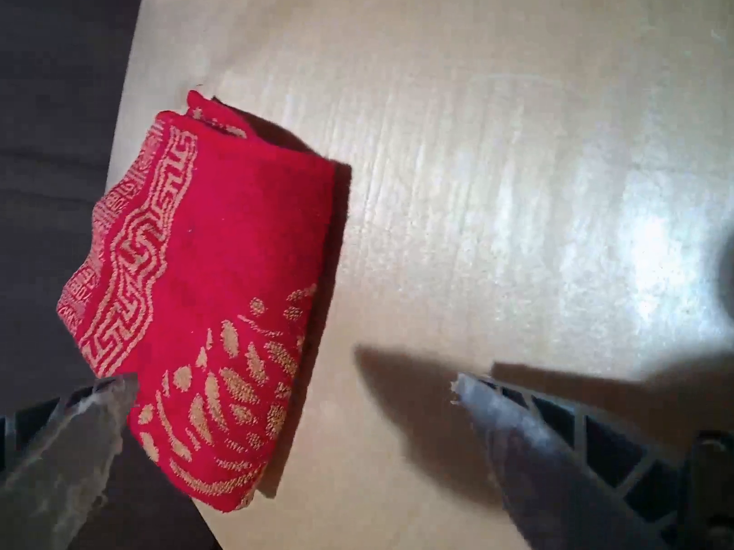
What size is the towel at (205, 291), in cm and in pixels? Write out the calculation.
Real span: about 18.7 cm
Edges: (146, 452), (268, 122)
Apparent span = sqrt((268 - 146)^2 + (452 - 122)^2) = 352 px
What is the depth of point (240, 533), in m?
0.244
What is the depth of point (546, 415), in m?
0.084
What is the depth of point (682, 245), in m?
0.099
